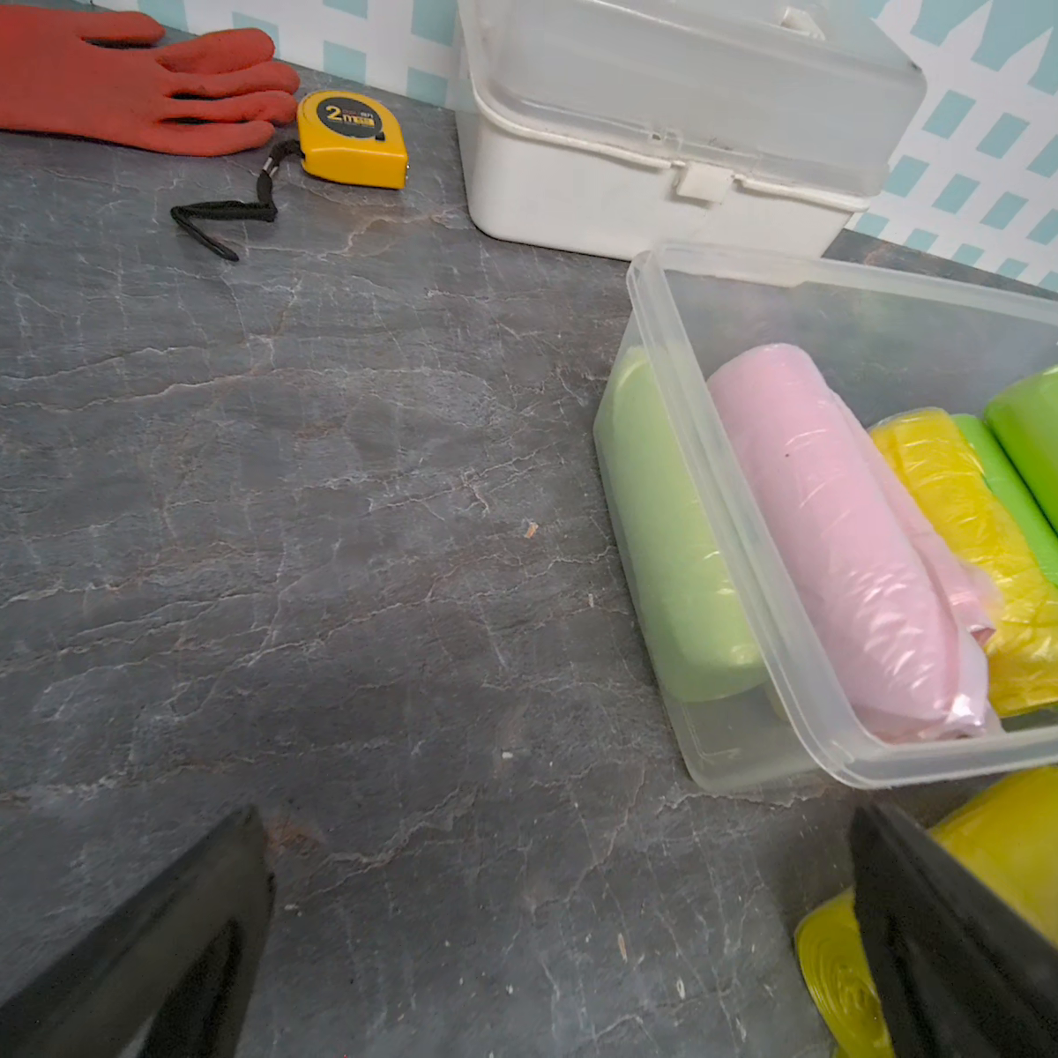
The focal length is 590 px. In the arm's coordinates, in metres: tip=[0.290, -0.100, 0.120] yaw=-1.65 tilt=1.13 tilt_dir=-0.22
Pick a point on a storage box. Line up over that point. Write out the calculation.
Storage box: at (890, 293)
Spot straight below the gripper: (451, 910)
Gap right in the image ≈ 0.178 m
Gap up in the image ≈ 0.238 m
Image right, in the arm's axes = (cos(yaw), sin(yaw)) = (cos(-1.65), sin(-1.65)) = (-0.079, -0.997)
Image up, in the arm's axes = (-sin(yaw), cos(yaw)) = (0.997, -0.079)
Move = gap right * image right + gap up * image up = 0.178 * (-0.079, -0.997) + 0.238 * (0.997, -0.079) = (0.223, -0.196) m
Goal = tip + move = (0.290, -0.100) + (0.223, -0.196) = (0.513, -0.296) m
Length of the move = sqrt(0.223^2 + (-0.196)^2) = 0.297 m
Lined up before moving (within 0.02 m)? 0.297 >= 0.02, so no
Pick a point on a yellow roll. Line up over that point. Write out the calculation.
Yellow roll: at (1027, 870)
Spot straight below the gripper: (451, 910)
Gap right in the image ≈ 0.185 m
Gap up in the image ≈ 0.011 m
Image right, in the arm's axes = (cos(yaw), sin(yaw)) = (cos(-1.65), sin(-1.65)) = (-0.079, -0.997)
Image up, in the arm's axes = (-sin(yaw), cos(yaw)) = (0.997, -0.079)
Move = gap right * image right + gap up * image up = 0.185 * (-0.079, -0.997) + 0.011 * (0.997, -0.079) = (-0.004, -0.185) m
Goal = tip + move = (0.290, -0.100) + (-0.004, -0.185) = (0.286, -0.285) m
Length of the move = sqrt((-0.004)^2 + (-0.185)^2) = 0.185 m
Lined up before moving (within 0.02 m)? 0.185 >= 0.02, so no
